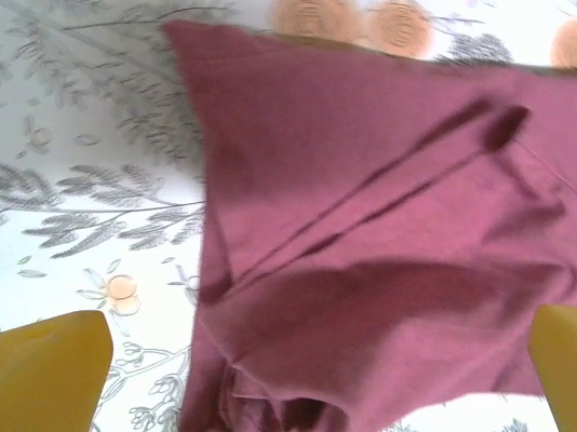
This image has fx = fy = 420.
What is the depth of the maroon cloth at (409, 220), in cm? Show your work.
True size ≈ 14.2 cm
Opposite edges: (409, 62), (409, 410)
Apparent size = 410 - 62 = 348 px
Depth = focal length * true size / apparent size = 420 * 14.2 / 348 = 17.1 cm
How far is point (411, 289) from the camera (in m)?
0.172
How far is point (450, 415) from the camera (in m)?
0.208
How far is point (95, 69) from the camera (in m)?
0.168
